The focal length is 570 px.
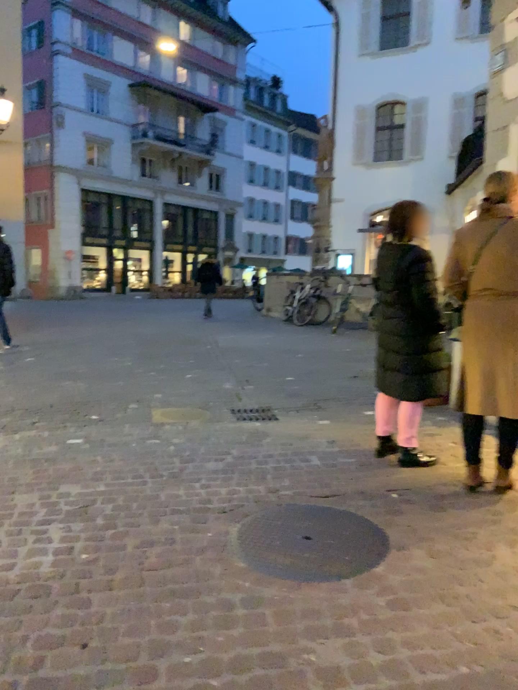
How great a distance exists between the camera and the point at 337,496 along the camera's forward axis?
311 centimetres

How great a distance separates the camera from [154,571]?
2.34m

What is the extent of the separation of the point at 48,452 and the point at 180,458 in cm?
88

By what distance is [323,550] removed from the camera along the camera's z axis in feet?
8.29

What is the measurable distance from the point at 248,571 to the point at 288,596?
235 mm

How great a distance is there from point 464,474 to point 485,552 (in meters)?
0.93

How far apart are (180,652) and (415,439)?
2431 millimetres

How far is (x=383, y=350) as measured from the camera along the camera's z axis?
11.6 feet

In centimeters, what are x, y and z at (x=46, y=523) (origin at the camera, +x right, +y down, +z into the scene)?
(-102, 89, 277)

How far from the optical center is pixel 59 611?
2.08 m

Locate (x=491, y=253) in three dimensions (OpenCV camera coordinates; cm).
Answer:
(120, -43, 295)

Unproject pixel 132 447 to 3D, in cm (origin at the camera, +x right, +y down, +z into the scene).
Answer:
(-85, 75, 389)

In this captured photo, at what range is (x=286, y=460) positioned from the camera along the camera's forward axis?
12.0 feet

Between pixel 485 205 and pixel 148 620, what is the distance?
2.55 metres

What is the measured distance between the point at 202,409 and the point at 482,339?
8.37 feet

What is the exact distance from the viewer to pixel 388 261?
136 inches

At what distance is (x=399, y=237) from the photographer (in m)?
3.40

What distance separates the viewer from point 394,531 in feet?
8.81
